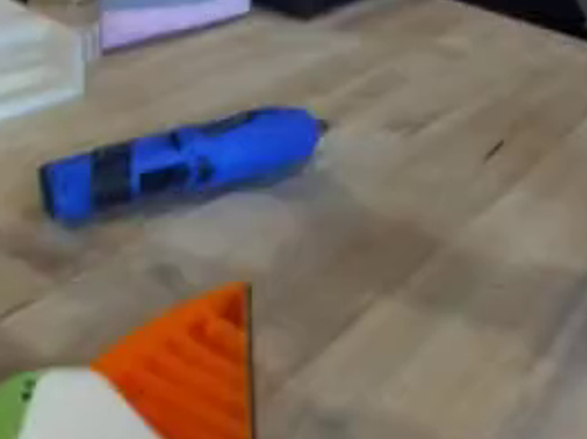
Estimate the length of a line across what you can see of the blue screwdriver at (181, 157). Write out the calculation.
Actual size ≈ 4.2 cm
Opposite edges: (175, 128), (190, 191)
Apparent size = √((190 − 175)² + (191 − 128)²) = 65 px
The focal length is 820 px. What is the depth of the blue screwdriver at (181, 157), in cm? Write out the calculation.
Depth = focal length × actual size / apparent size = 820 × 4.2 / 65 = 53.0 cm
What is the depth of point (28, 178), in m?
0.543
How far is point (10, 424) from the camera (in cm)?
34.5
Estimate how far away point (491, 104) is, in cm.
72.9
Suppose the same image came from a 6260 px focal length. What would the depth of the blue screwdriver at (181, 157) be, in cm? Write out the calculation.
Depth = focal length × actual size / apparent size = 6260 × 4.2 / 65 = 404.5 cm
